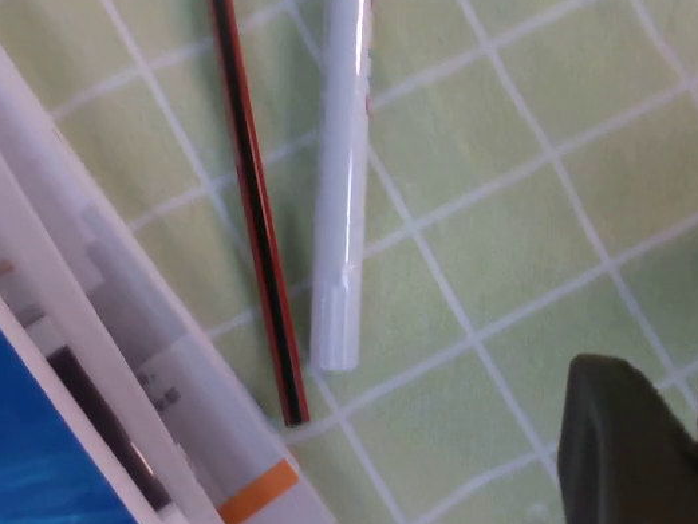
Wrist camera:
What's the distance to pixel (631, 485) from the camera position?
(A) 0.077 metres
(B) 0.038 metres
(A)
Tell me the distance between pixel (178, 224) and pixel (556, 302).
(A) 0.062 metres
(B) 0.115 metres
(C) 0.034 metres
(B)
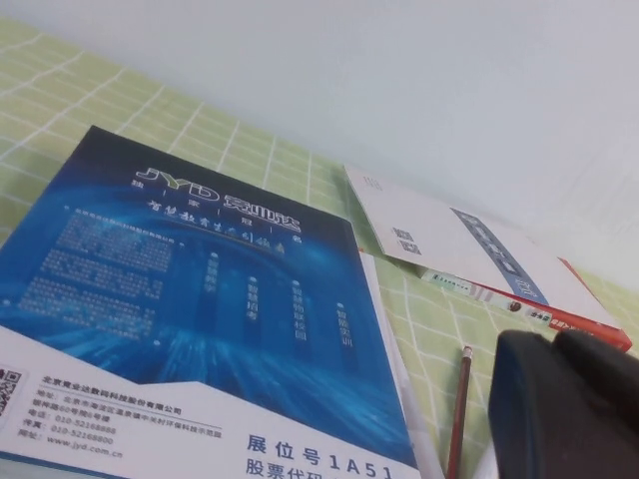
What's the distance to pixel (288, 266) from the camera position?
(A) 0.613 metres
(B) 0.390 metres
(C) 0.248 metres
(B)
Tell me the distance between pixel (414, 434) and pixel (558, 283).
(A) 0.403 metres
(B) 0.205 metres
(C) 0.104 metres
(A)
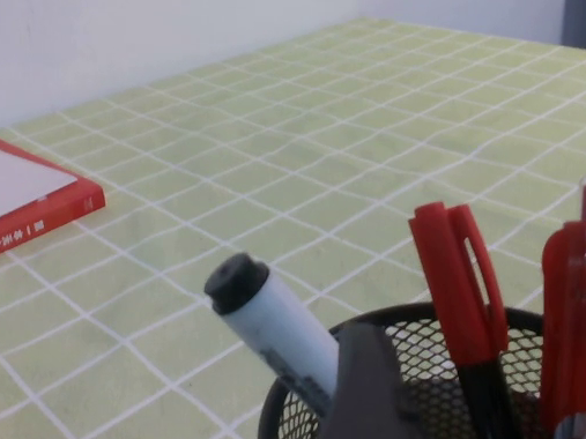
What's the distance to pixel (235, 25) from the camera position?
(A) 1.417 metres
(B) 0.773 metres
(B)
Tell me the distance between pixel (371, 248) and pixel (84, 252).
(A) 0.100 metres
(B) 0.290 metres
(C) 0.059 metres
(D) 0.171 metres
(D)
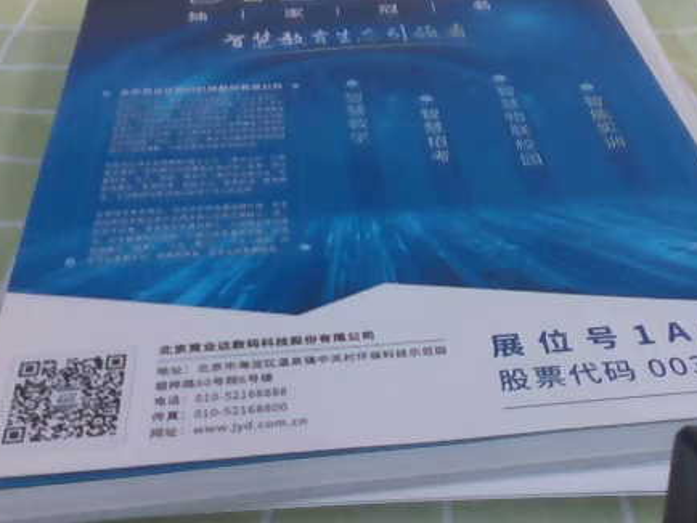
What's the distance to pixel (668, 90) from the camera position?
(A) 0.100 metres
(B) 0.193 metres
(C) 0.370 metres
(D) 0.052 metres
(C)
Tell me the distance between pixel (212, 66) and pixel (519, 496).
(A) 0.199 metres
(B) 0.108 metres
(A)
